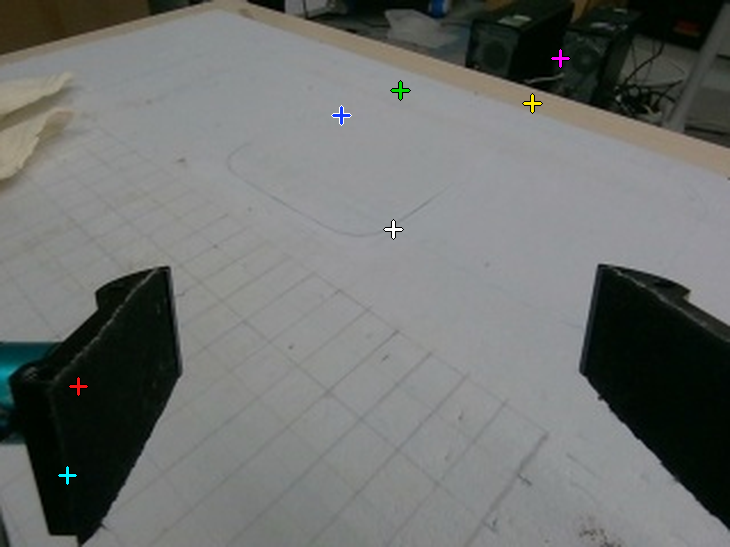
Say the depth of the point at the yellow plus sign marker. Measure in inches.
around 17.7 inches
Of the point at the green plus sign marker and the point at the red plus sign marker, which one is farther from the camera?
the point at the green plus sign marker
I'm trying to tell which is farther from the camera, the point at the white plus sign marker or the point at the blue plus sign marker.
the point at the blue plus sign marker
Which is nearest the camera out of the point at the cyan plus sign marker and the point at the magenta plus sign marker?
the point at the cyan plus sign marker
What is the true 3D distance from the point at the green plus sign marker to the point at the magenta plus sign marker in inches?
around 58.8 inches
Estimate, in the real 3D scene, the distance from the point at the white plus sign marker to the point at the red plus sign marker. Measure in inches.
around 9.7 inches
